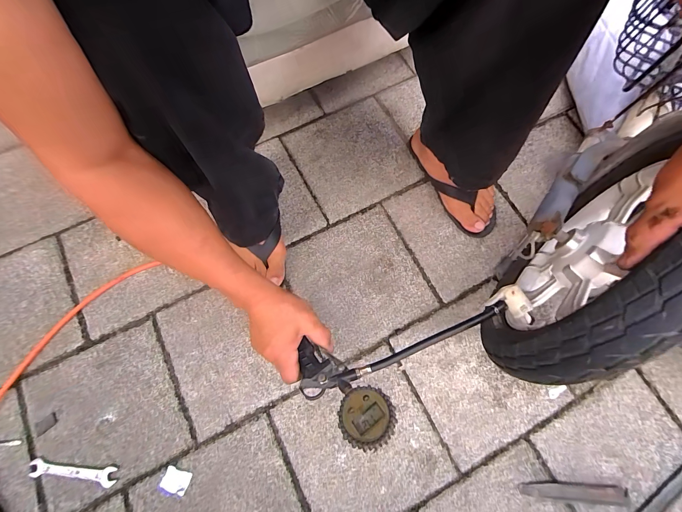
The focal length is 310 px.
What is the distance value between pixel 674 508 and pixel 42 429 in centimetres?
104.1

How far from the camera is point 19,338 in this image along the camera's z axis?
0.560 meters

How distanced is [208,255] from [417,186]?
1.532 feet

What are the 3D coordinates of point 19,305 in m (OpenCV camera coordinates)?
(-0.606, 0.093, 0.579)

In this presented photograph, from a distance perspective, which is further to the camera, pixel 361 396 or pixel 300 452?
pixel 300 452

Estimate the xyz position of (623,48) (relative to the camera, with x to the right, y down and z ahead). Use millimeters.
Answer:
(471, -344, 510)

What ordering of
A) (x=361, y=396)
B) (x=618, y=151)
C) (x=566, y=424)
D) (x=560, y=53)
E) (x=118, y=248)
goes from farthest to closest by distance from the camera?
(x=118, y=248) → (x=566, y=424) → (x=618, y=151) → (x=361, y=396) → (x=560, y=53)

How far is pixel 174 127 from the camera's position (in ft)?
0.971

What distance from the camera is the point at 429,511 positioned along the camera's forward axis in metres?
0.493

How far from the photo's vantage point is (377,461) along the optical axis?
512 millimetres

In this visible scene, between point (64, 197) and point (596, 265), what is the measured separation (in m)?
0.954

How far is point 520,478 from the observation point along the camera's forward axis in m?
0.503

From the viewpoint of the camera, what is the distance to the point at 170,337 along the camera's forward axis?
1.863 ft

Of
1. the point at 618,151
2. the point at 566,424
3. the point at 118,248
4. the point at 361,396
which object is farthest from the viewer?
the point at 118,248

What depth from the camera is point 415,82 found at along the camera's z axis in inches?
29.57

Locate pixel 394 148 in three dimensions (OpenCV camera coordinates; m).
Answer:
(0.120, -0.243, 0.691)

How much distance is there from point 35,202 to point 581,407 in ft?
3.707

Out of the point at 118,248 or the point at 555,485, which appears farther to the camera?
the point at 118,248

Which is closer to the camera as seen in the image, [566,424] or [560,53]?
[560,53]

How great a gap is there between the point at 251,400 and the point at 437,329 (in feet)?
1.177

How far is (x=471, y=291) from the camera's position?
1.969 feet

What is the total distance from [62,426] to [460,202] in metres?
0.820

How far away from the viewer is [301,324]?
1.401 ft
